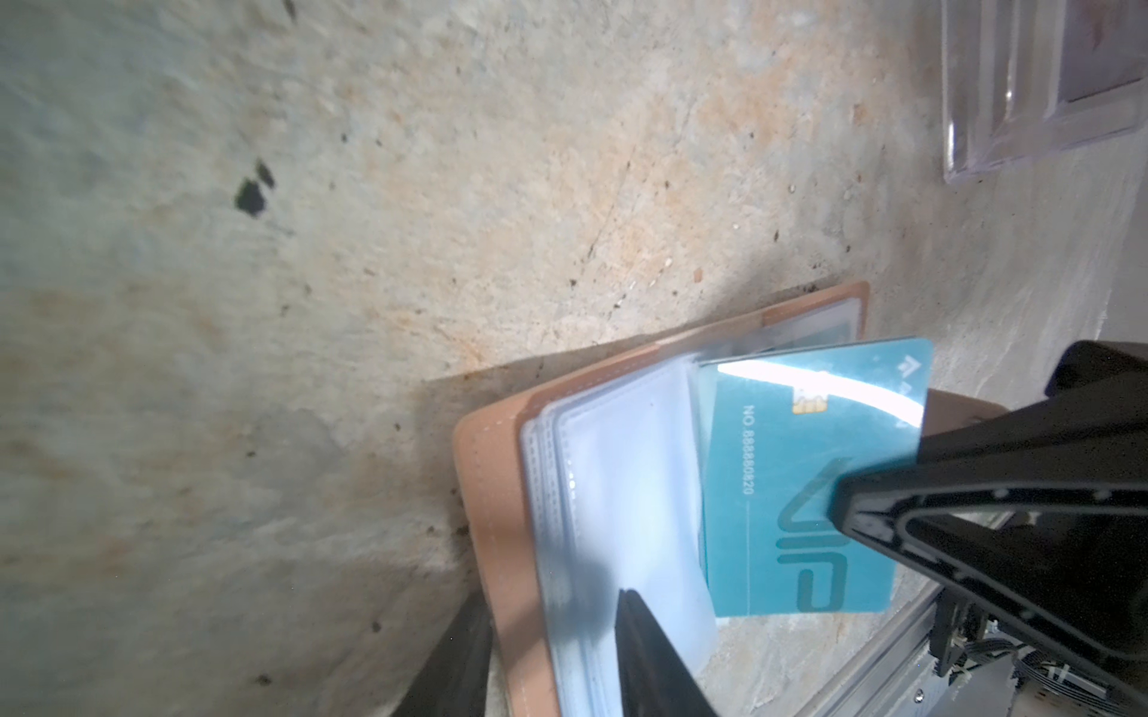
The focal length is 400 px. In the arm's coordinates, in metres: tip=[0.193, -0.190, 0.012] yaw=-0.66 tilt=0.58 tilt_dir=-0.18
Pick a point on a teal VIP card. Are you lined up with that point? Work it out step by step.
Teal VIP card: at (819, 414)
Going straight down, the gripper lands at: (536, 594)
Offset right in the image ~ 0.077 m
Offset up in the image ~ 0.037 m
Image right, in the arm's axes = (cos(yaw), sin(yaw)) = (cos(-0.66), sin(-0.66)) = (0.790, -0.613)
Image up, in the arm's axes = (-sin(yaw), cos(yaw)) = (0.613, 0.790)
Move = offset right * image right + offset up * image up = 0.077 * (0.790, -0.613) + 0.037 * (0.613, 0.790) = (0.084, -0.018) m
Goal = tip + move = (0.193, -0.190) + (0.084, -0.018) = (0.277, -0.208) m
Distance to move = sqrt(0.084**2 + (-0.018)**2) = 0.086 m
Lined up (within 0.02 m)? 0.086 >= 0.02, so no
